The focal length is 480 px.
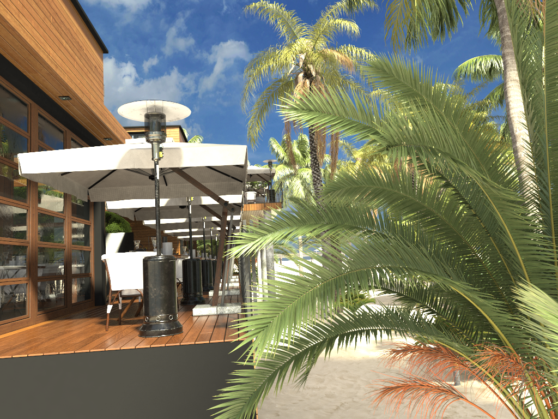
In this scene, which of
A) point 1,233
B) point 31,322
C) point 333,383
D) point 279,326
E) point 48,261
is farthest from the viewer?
point 333,383

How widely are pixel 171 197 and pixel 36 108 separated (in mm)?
2222

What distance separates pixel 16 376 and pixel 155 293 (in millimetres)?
1235

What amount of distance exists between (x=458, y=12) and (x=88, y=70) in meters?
12.7

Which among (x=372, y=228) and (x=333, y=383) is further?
(x=333, y=383)

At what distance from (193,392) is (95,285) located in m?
5.38

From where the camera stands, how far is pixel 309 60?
2037 cm

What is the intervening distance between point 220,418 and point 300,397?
592 centimetres

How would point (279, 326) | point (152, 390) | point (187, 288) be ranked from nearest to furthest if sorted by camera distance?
point (279, 326) → point (152, 390) → point (187, 288)

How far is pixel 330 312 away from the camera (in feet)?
8.43

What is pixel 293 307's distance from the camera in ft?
8.81

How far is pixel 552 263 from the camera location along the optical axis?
144 inches

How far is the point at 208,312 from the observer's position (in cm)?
587

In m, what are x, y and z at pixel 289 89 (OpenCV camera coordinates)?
(0.47, -4.88, 21.37)

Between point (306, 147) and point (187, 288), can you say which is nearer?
point (187, 288)

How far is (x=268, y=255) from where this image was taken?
2286cm

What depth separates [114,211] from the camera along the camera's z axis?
8967mm

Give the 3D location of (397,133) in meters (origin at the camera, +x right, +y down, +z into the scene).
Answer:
(0.57, -0.32, 2.32)

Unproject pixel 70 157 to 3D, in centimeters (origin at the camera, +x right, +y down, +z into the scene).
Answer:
(-219, -45, 507)

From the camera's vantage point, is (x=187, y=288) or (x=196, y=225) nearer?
(x=187, y=288)

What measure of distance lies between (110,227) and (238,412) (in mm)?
13623

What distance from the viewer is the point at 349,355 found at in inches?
466

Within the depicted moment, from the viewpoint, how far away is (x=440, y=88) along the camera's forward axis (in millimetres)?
4361
